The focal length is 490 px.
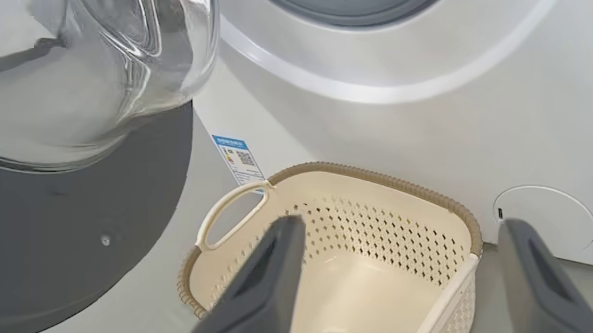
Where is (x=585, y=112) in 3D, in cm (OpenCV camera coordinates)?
(23.1, -4.3, 35.9)

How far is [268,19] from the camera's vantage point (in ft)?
1.705

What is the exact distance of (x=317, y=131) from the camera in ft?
1.885

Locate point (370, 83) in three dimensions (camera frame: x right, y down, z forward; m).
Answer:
(0.076, -0.085, 0.493)

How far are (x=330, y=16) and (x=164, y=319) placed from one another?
43.2 cm

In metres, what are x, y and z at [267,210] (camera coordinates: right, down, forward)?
(-0.031, 0.051, 0.581)

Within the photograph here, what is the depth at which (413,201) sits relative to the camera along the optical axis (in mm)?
500

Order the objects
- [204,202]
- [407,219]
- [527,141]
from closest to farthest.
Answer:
1. [527,141]
2. [407,219]
3. [204,202]

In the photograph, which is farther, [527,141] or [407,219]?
[407,219]

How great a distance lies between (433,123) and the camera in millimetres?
462

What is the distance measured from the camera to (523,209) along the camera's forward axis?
46.5cm

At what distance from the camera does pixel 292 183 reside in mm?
585

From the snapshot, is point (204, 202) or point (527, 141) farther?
point (204, 202)

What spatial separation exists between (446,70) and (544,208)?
16.9 cm

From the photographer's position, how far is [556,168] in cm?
41.1

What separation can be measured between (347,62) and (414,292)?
269mm

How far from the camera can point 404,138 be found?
19.61 inches

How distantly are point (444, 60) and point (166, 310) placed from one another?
47.3 cm

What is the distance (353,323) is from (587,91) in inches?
13.79

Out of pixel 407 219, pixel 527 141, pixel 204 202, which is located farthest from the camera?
pixel 204 202

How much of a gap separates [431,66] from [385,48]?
0.049 meters

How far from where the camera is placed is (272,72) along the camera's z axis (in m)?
0.547
